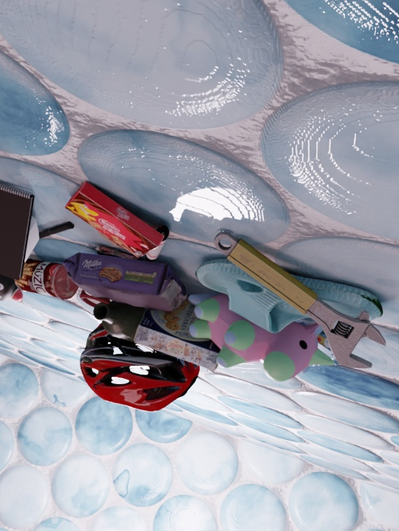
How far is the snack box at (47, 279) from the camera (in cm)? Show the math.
Edges: (15, 281), (75, 294)
Real size parallel to the image plane ≈ 12.4 cm
Size in the image = √((75 − 15)² + (294 − 281)²) = 61 px
Focal length ≈ 680 px
Distance from the camera = focal length × real size / size in the image = 680 × 12.4 / 61 = 138.2 cm
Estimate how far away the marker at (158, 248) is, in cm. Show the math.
Edges: (165, 225), (149, 260)
Real size parallel to the image plane ≈ 5.7 cm
Size in the image = √((165 − 149)² + (260 − 225)²) = 38 px
Distance from the camera = focal length × real size / size in the image = 680 × 5.7 / 38 = 102.0 cm
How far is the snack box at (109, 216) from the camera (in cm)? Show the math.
Edges: (72, 195), (159, 253)
Real size parallel to the image plane ≈ 14.7 cm
Size in the image = √((159 − 72)² + (253 − 195)²) = 105 px
Distance from the camera = focal length × real size / size in the image = 680 × 14.7 / 105 = 95.2 cm
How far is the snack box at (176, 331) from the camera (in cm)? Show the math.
Edges: (140, 321), (219, 349)
Real size parallel to the image plane ≈ 14.6 cm
Size in the image = √((219 − 140)² + (349 − 321)²) = 84 px
Distance from the camera = focal length × real size / size in the image = 680 × 14.6 / 84 = 118.2 cm
